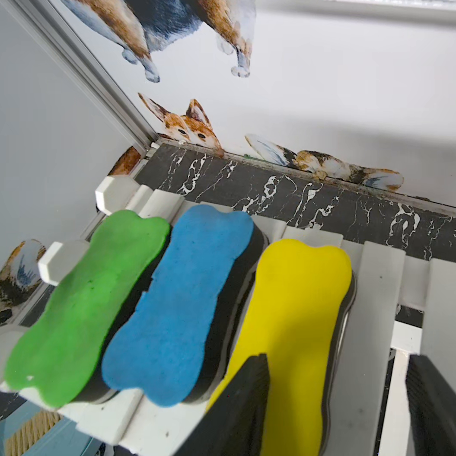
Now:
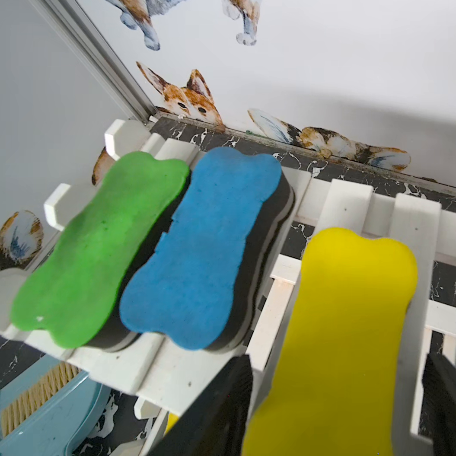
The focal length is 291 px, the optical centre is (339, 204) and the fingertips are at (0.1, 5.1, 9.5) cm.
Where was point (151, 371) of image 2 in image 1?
[133, 420]
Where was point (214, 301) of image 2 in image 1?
[187, 358]
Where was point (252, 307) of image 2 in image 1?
[226, 357]
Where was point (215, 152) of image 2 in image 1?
[195, 209]
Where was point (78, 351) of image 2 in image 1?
[65, 406]
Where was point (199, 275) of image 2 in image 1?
[174, 333]
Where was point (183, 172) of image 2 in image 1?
[163, 230]
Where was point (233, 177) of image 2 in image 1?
[209, 235]
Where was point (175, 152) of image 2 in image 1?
[160, 204]
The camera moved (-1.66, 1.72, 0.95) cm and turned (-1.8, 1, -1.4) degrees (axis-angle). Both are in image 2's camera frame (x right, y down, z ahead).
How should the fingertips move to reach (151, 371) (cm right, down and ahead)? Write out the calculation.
In image 1: (133, 420)
Lens distortion: small, but non-square pixels can throw off triangulation
Estimated depth ~ 10.7 cm
Right of the camera ~ -6.9 cm
Down from the camera ~ 5.7 cm
From the fingertips = (right, down, depth) - fingertips = (-6.9, 5.7, 10.7) - (0.1, 5.1, 9.5) = (-7.0, 0.6, 1.2) cm
If I closed now, would that point be between the fingertips? no
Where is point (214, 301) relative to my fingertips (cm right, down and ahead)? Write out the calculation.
In image 1: (187, 358)
Lens distortion: small, but non-square pixels can throw off triangulation
Estimated depth ~ 9.4 cm
Right of the camera ~ -4.0 cm
Down from the camera ~ 2.9 cm
From the fingertips = (right, down, depth) - fingertips = (-4.0, 2.9, 9.4) - (0.1, 5.1, 9.5) = (-4.1, -2.2, -0.1) cm
If I closed now, would that point be between the fingertips? no
